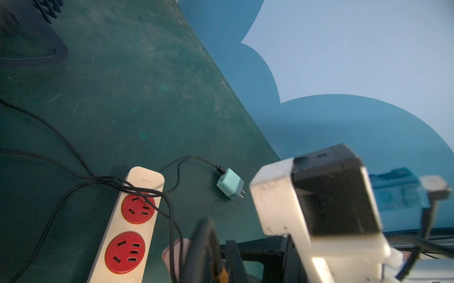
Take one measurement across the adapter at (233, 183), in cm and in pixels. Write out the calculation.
True size ≈ 4.2 cm
Edges: (224, 193), (240, 177)
Apparent size = √((240 − 224)² + (193 − 177)²) = 23 px
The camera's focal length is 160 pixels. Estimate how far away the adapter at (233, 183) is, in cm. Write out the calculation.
Distance = focal length × true size ÷ apparent size = 160 × 4.2 ÷ 23 = 29.2 cm
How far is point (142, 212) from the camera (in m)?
0.189
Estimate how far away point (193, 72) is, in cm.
38.1
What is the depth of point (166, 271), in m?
0.206
